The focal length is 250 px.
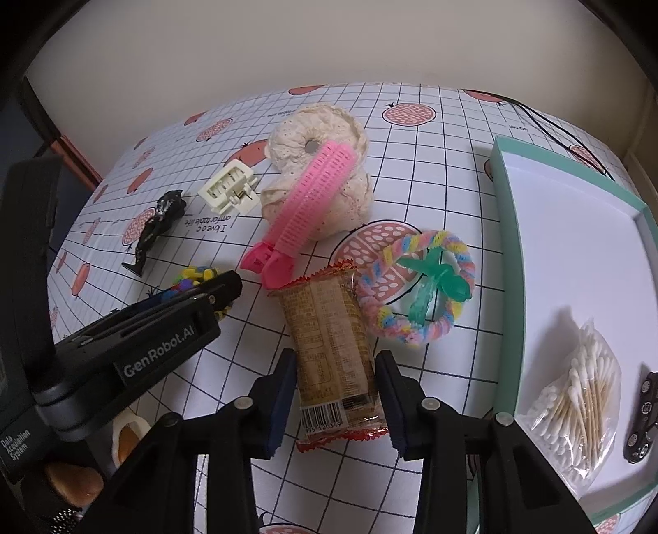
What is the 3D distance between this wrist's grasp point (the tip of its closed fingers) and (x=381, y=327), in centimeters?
2.9

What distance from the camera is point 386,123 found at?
0.785 feet

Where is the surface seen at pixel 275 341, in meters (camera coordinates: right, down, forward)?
(-0.037, 0.033, 0.157)

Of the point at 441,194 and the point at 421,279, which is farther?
the point at 441,194

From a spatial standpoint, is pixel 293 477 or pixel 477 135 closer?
pixel 293 477

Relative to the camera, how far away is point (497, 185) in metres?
0.160

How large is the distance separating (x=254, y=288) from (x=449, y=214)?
15.6cm

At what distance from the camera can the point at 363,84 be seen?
30.3cm

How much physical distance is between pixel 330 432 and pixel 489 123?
1.139 ft

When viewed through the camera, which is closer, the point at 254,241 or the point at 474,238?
the point at 474,238

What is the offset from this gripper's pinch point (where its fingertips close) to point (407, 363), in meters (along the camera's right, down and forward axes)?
(0.040, 0.005, 0.006)

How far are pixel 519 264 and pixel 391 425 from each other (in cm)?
11.0

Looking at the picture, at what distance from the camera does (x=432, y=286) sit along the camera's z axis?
0.431 ft

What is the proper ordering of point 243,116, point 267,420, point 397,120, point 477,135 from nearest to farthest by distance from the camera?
1. point 267,420
2. point 477,135
3. point 397,120
4. point 243,116

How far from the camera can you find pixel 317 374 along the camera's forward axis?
11.5cm

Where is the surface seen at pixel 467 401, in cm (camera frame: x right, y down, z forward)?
(7.5, 6.3, 11.7)

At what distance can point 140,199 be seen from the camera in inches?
12.07

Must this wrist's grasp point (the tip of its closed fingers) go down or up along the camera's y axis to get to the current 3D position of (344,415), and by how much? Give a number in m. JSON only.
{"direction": "down", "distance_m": 0.020}

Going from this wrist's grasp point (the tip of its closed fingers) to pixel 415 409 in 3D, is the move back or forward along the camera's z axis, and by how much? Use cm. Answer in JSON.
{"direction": "back", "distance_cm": 5.4}

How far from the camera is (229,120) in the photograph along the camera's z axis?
0.348m

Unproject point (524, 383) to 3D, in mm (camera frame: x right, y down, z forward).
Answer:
(112, 55, 109)

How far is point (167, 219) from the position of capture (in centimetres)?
21.8

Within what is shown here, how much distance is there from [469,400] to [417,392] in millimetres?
61

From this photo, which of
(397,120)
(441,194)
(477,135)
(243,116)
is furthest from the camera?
(243,116)

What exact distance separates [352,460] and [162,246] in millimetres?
270

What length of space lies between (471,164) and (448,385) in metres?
0.194

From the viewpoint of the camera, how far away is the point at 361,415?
10.2 cm
